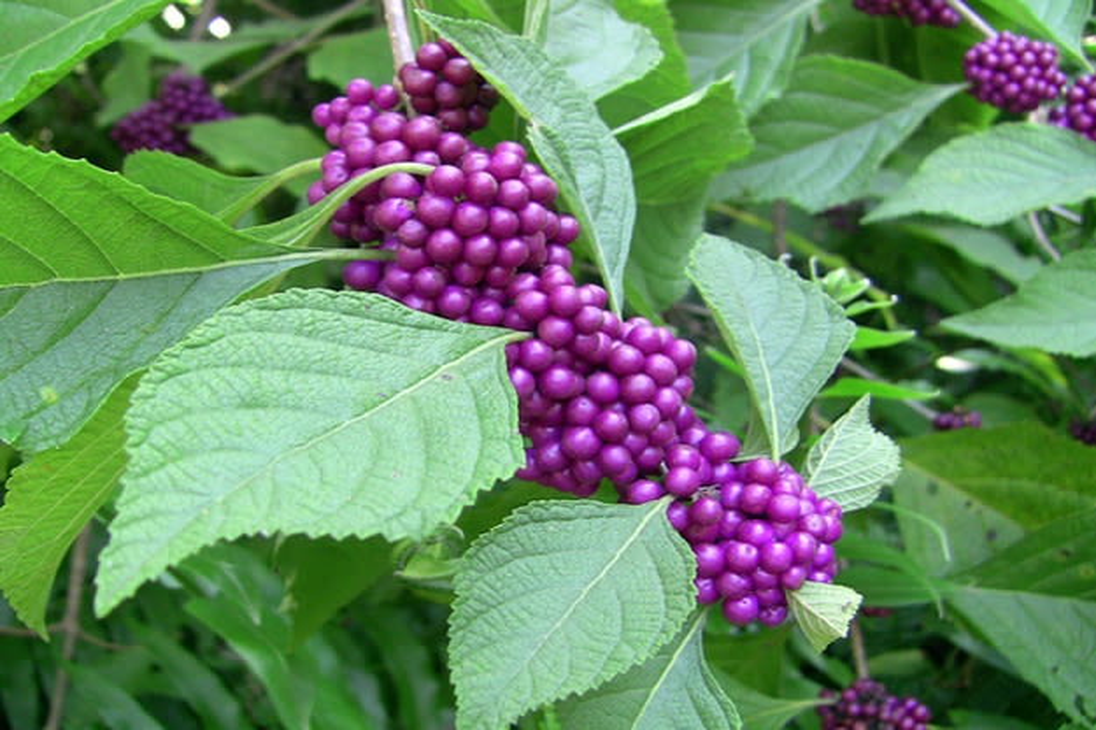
How long is the dense berry bunch at x=567, y=350, measured along its longest visible side?
(A) 1.3 cm
(B) 5.3 cm
(C) 10.6 cm
(D) 2.7 cm
-> C
Depth-wise, which is further back, the green leaf at x=309, y=430 or the dense berry bunch at x=567, y=350?
(A) the green leaf
(B) the dense berry bunch
-> B
Based on this photo, what's the distance between the green leaf at x=309, y=430 and the dense berry bunch at x=567, y=350?
(A) 4.8 cm
(B) 8.3 cm
-> A
